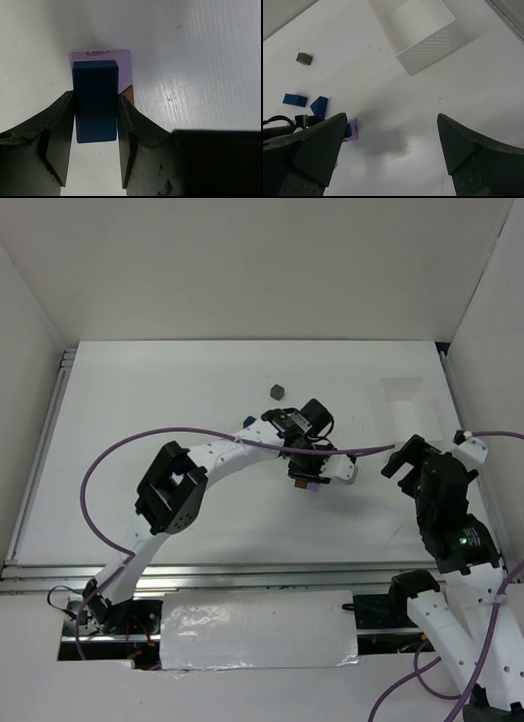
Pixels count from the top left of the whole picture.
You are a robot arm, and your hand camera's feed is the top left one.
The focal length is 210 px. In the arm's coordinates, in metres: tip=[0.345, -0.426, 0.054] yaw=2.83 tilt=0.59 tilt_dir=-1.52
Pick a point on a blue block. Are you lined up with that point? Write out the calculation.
Blue block: pixel (95, 100)
Going straight down, the gripper lands at: (95, 98)
Gap right in the picture ≈ 0.002 m
Gap up in the picture ≈ 0.003 m
Picture right, in the arm's axes = (cos(yaw), sin(yaw)) = (cos(2.83), sin(2.83)) = (-0.952, 0.307)
Picture up, in the arm's axes = (-sin(yaw), cos(yaw)) = (-0.307, -0.952)
Move = gap right × picture right + gap up × picture up = 0.002 × (-0.952, 0.307) + 0.003 × (-0.307, -0.952) = (-0.003, -0.002) m
New position = tip + move = (0.345, -0.426) + (-0.003, -0.002) = (0.342, -0.428) m
Length of the move = √((-0.003)² + (-0.002)²) = 0.004 m
Lined up (within 0.02 m)? 0.004 < 0.02, so yes
